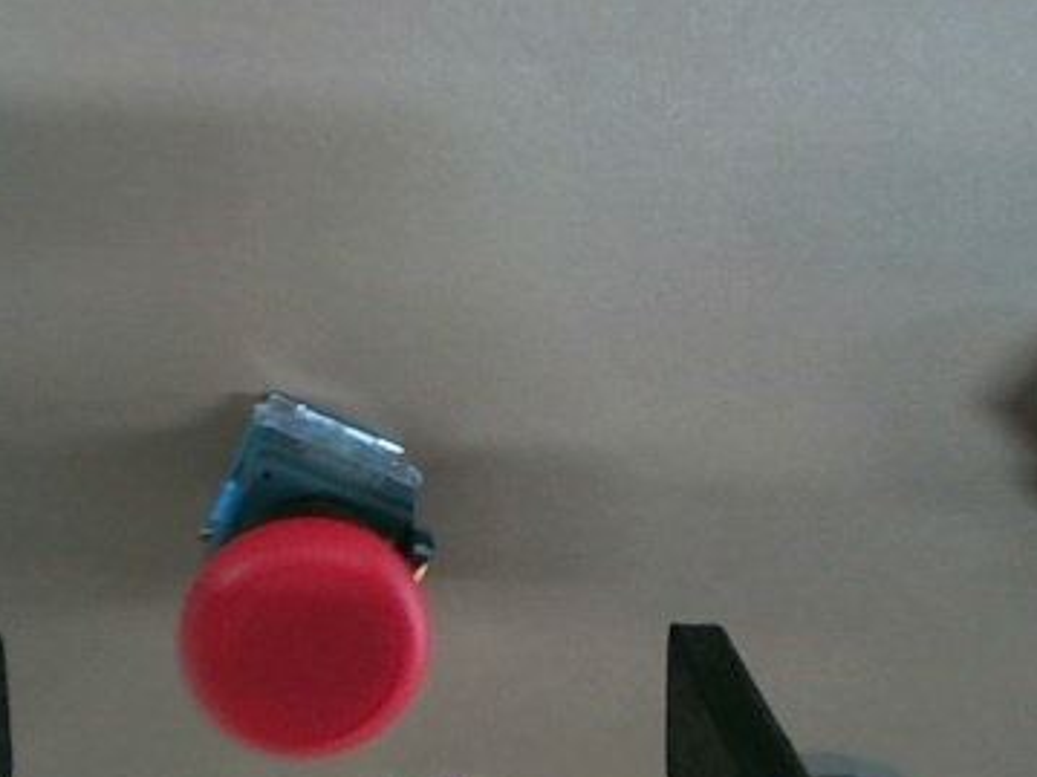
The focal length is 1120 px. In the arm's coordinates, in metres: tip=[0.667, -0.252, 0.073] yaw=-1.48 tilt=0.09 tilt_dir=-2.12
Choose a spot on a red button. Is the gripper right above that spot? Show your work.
Red button: pixel (307, 634)
Where the gripper would land: (342, 624)
Error right in the picture ≈ -0.005 m
Error up in the picture ≈ -0.002 m
Picture right, in the arm's axes = (cos(yaw), sin(yaw)) = (cos(-1.48), sin(-1.48)) = (0.091, -0.996)
Picture up, in the arm's axes = (-sin(yaw), cos(yaw)) = (0.996, 0.091)
Move = error right · picture right + error up · picture up = -0.005 · (0.091, -0.996) + (-0.002) · (0.996, 0.091) = (-0.002, 0.005) m
Goal = tip + move = (0.667, -0.252) + (-0.002, 0.005) = (0.665, -0.247) m
Length of the move = √((-0.002)² + 0.005²) = 0.005 m
Lined up (within 0.02 m)? 0.005 < 0.02, so yes
